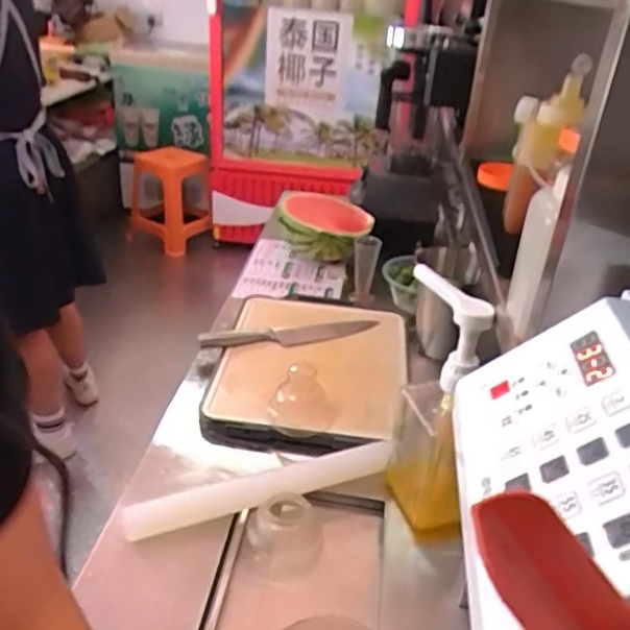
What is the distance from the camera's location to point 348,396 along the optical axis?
965 millimetres

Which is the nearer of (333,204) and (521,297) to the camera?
(521,297)

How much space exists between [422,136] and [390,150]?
0.447 ft

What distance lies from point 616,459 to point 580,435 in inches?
1.27

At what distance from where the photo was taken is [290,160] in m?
2.829

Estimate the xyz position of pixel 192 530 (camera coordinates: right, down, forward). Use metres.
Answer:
(-0.144, 0.254, 0.737)

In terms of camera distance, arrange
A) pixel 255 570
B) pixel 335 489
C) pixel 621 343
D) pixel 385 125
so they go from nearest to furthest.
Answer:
1. pixel 621 343
2. pixel 255 570
3. pixel 335 489
4. pixel 385 125

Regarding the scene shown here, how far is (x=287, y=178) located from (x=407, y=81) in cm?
158.7

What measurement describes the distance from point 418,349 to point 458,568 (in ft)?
1.551

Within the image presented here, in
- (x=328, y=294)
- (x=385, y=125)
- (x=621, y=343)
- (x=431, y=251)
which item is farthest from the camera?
(x=385, y=125)

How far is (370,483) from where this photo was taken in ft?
2.622

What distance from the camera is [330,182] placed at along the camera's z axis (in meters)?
2.613

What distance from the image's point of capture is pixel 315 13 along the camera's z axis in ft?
8.855

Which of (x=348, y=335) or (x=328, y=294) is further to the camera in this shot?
(x=328, y=294)

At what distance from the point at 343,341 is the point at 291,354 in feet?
0.314

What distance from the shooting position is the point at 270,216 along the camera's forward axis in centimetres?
273.6

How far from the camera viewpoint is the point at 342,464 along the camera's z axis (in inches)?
32.09

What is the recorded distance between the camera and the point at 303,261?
1.362 m

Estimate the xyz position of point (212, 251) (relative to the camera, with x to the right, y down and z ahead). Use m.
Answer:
(-0.483, -0.296, 2.938)

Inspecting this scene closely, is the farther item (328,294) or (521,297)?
(328,294)

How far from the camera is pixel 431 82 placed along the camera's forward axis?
1.132m

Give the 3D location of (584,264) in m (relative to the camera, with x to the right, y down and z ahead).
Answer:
(0.203, -0.038, 0.470)

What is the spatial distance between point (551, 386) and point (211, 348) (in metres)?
0.692
